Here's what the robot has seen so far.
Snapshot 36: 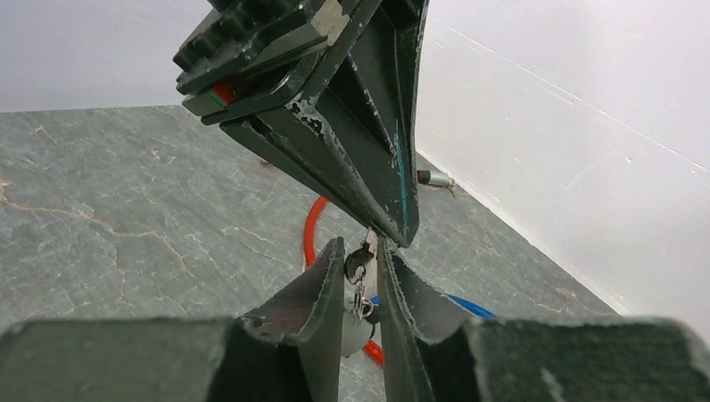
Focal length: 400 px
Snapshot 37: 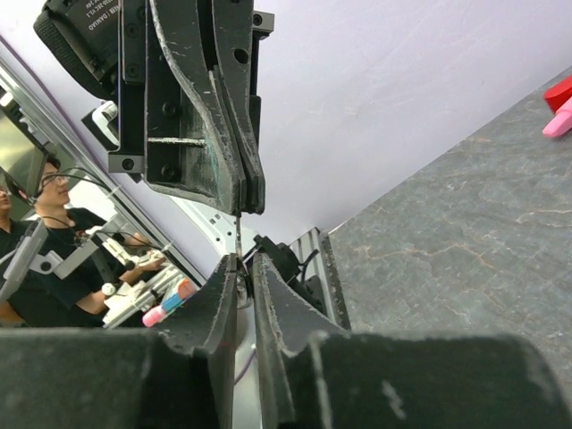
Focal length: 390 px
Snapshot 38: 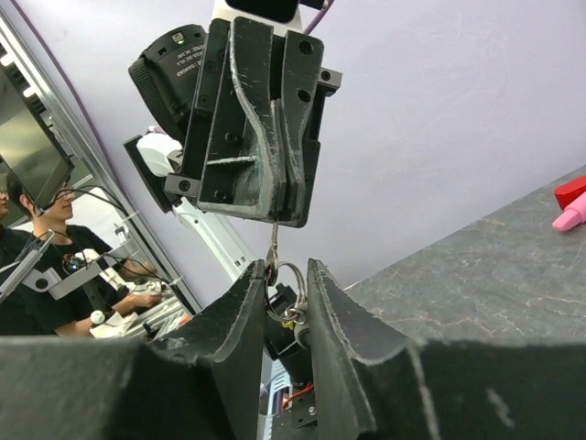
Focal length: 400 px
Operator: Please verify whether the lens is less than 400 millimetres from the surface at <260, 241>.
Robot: no
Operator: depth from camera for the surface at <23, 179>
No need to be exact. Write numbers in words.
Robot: eight hundred forty-three millimetres
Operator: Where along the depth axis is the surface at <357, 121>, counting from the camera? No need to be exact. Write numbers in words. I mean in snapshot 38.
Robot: eight hundred nine millimetres
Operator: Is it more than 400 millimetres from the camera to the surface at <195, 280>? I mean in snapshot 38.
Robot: yes
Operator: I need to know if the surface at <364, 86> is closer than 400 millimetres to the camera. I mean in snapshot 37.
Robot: no
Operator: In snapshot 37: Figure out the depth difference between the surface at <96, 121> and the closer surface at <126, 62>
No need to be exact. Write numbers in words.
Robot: three hundred twelve millimetres
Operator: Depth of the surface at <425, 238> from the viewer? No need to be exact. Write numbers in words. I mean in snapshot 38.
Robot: eight hundred sixty-seven millimetres
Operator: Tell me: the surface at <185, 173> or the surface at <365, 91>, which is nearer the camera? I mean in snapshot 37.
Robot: the surface at <185, 173>
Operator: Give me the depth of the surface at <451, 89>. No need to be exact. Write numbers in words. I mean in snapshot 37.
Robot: seven hundred eighty-eight millimetres
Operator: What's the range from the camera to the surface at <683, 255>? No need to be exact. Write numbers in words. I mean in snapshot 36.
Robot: five hundred forty-nine millimetres
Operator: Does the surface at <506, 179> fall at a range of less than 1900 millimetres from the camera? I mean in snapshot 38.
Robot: yes
